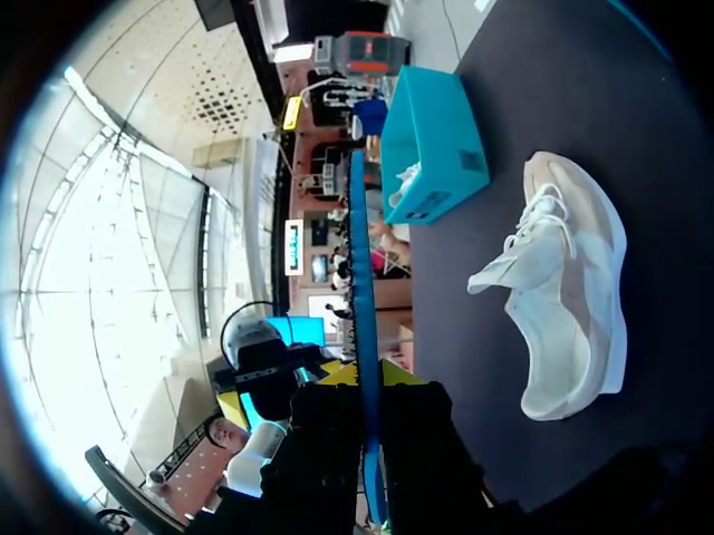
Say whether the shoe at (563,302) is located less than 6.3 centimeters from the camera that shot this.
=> No.
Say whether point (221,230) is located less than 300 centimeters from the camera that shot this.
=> No.
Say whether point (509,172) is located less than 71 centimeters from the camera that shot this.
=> Yes.
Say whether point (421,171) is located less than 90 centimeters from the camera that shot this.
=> Yes.
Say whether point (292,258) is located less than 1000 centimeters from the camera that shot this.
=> Yes.
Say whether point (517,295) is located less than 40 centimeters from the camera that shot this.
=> Yes.
